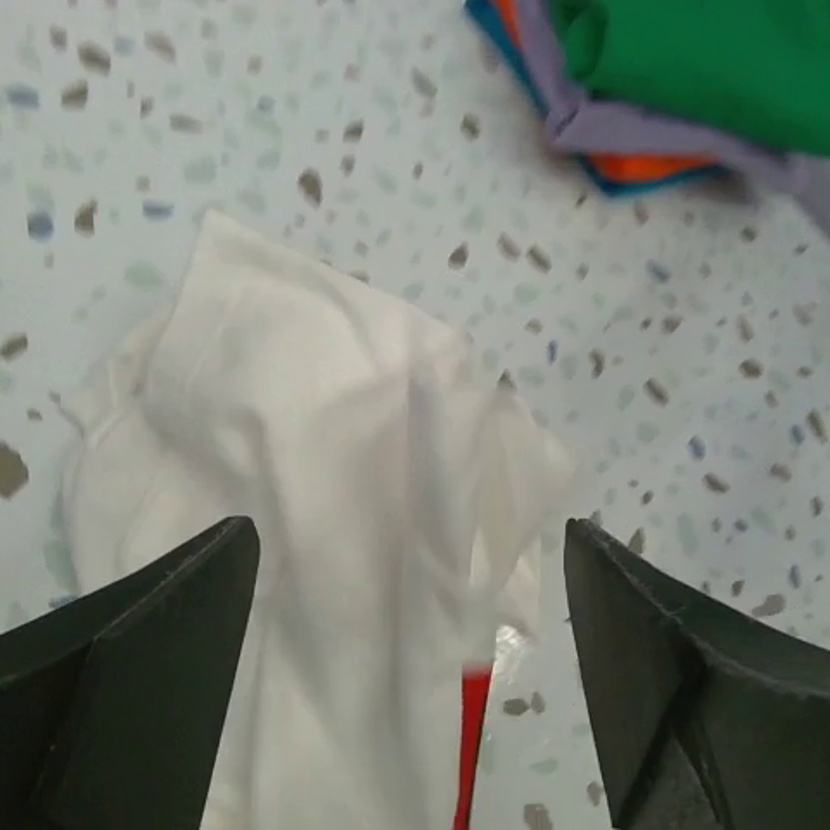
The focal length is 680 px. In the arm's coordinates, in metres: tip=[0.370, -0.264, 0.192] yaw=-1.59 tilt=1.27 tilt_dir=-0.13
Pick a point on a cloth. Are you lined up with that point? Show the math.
Cloth: at (758, 70)
Spot straight below the gripper: (291, 619)
Offset right in the image ≈ 0.261 m
Offset up in the image ≈ 0.352 m
Image right, in the arm's axes = (cos(yaw), sin(yaw)) = (cos(-1.59), sin(-1.59)) = (-0.019, -1.000)
Image up, in the arm's axes = (-sin(yaw), cos(yaw)) = (1.000, -0.019)
Move = offset right * image right + offset up * image up = 0.261 * (-0.019, -1.000) + 0.352 * (1.000, -0.019) = (0.347, -0.268) m
New position = tip + move = (0.370, -0.264) + (0.347, -0.268) = (0.717, -0.532) m
Length of the move = sqrt(0.347^2 + (-0.268)^2) = 0.438 m
Lined up (within 0.02 m)? 0.438 >= 0.02, so no
